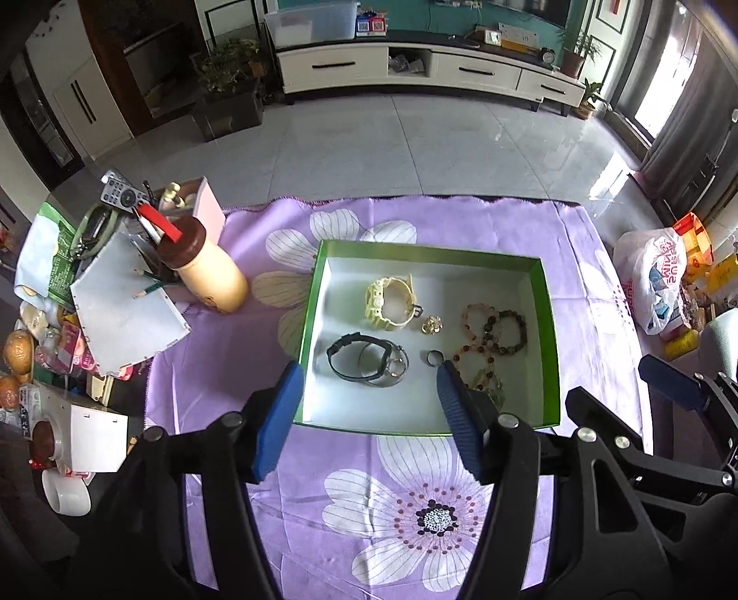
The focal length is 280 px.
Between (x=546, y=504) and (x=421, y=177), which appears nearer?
(x=546, y=504)

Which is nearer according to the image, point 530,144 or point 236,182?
point 236,182

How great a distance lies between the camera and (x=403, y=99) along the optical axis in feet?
4.493

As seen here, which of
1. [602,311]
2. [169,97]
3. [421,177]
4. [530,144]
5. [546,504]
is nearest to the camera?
[546,504]

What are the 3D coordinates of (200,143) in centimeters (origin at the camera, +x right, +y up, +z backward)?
(-97.8, 86.6, -126.6)

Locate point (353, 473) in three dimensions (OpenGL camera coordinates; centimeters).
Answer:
(-1.8, -20.4, -27.4)

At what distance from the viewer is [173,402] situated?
0.299m

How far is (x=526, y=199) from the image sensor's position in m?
0.450

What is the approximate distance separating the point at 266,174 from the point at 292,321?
3.221 ft

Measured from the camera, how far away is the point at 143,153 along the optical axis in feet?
4.350

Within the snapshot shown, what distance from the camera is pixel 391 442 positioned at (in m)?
0.291

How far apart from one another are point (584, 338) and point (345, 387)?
13.95 inches

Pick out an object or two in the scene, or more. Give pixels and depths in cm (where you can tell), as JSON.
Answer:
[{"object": "thin bangle", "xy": [392, 369]}, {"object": "cream bottle-shaped pen holder", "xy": [210, 273], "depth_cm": 29.1}, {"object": "cream watch", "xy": [389, 303], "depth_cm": 36.2}, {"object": "remote", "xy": [122, 194]}, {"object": "gold brooch", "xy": [431, 324], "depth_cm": 33.9}, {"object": "green box", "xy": [549, 333], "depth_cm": 27.7}]

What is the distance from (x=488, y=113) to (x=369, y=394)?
1.725 meters

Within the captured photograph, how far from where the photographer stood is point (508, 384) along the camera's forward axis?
0.311m

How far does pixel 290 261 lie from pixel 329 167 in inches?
33.42

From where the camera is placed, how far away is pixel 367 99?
4.495 ft

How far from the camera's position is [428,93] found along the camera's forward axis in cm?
140.2
